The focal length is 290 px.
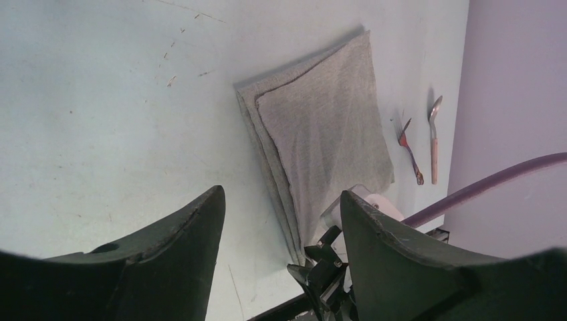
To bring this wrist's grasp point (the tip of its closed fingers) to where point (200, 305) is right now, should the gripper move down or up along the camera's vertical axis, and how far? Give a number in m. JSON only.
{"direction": "down", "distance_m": 0.037}

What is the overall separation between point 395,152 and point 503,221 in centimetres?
43.0

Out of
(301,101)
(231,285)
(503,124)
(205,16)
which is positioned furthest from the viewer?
(503,124)

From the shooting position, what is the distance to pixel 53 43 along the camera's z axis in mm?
181

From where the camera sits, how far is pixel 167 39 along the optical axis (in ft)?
0.75

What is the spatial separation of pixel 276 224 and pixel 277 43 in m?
0.20

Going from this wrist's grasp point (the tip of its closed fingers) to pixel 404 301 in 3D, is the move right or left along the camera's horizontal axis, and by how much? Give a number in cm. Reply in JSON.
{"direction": "right", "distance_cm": 3.1}

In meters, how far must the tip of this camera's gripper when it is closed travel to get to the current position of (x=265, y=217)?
0.18

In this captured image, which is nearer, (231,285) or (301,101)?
(231,285)

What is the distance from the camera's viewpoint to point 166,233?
0.09m

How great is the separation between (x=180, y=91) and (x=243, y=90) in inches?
2.53

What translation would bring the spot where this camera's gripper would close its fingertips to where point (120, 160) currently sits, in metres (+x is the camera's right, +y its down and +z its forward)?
(-0.122, -0.019, 0.065)

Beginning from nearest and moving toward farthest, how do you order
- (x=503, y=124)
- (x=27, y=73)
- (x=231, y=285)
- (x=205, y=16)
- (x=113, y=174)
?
(x=27, y=73)
(x=113, y=174)
(x=205, y=16)
(x=231, y=285)
(x=503, y=124)

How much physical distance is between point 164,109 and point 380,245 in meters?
0.21

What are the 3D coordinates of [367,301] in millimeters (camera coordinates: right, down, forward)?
(29, 49, 101)

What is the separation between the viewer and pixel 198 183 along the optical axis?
262 millimetres

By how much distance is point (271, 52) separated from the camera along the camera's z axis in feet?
0.99

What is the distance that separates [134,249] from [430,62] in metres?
0.67

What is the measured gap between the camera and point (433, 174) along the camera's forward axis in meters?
0.68

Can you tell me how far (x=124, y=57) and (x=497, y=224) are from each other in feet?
2.87

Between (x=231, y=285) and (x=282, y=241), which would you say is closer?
(x=231, y=285)

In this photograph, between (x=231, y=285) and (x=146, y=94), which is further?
(x=231, y=285)

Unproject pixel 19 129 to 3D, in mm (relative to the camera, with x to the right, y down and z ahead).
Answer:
(-162, -20, 174)

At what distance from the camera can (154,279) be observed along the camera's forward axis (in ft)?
0.23

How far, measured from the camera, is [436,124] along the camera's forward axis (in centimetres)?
66.2

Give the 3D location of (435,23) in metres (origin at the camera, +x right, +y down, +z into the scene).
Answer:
(0.313, -0.288, 0.592)

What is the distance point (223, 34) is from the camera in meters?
0.26
